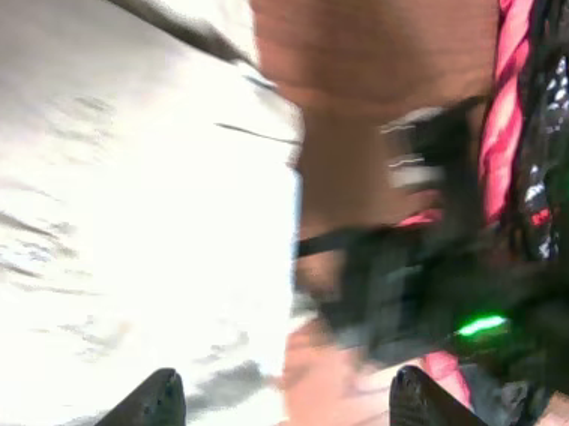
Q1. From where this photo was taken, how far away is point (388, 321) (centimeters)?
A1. Approximately 23.4 cm.

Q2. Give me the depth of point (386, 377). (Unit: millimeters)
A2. Approximately 424 mm.

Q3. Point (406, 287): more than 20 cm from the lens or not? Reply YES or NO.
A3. YES.

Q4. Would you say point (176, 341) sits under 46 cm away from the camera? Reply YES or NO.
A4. YES.

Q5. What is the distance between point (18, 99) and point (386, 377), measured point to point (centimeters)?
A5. Approximately 35.1 cm.

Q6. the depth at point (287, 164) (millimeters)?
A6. Approximately 335 mm.

